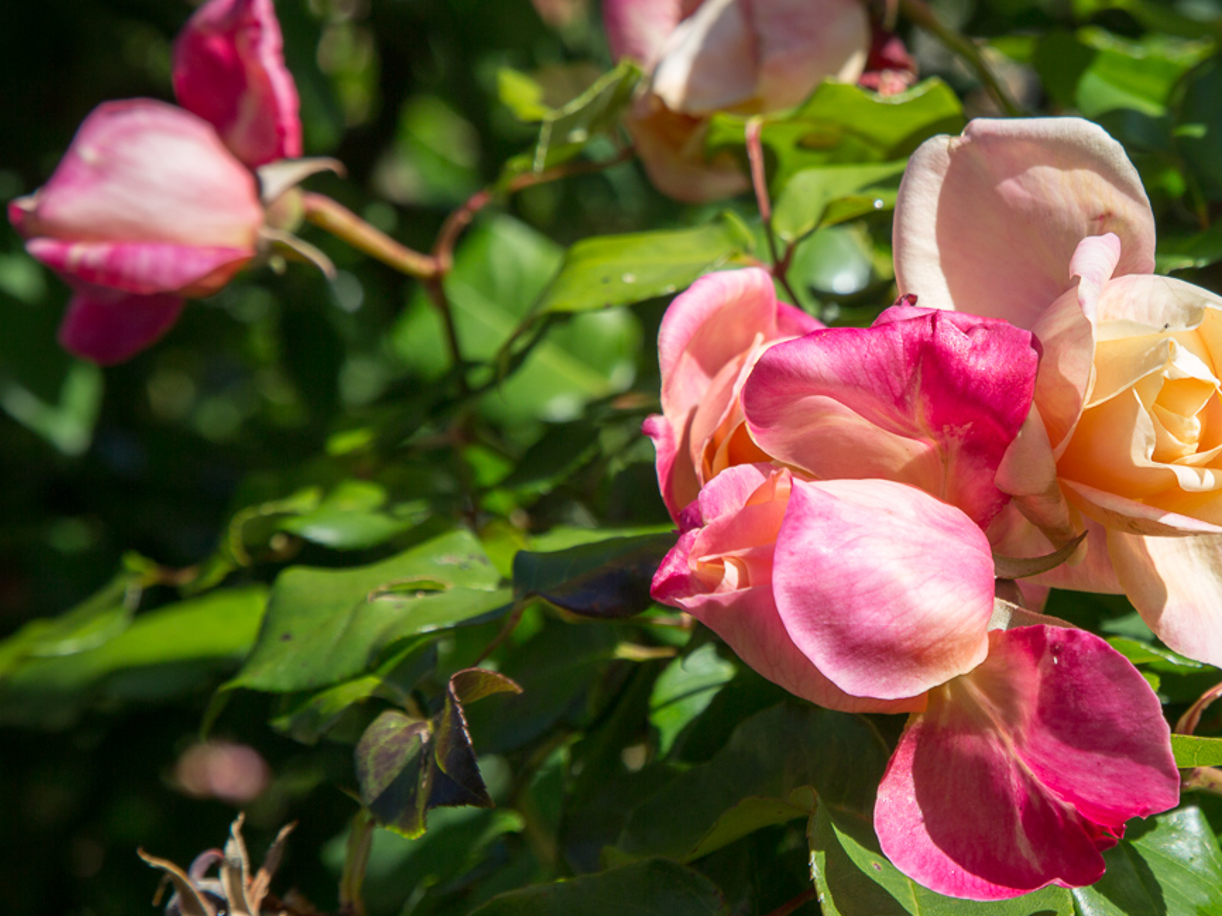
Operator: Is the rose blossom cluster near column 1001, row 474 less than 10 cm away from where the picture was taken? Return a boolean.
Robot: false
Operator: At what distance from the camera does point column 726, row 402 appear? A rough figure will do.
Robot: 26 cm
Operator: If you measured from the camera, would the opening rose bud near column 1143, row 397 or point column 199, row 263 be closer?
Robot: the opening rose bud near column 1143, row 397
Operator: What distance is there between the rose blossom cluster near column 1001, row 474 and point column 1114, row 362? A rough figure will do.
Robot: 2 cm
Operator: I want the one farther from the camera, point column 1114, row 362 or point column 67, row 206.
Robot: point column 67, row 206
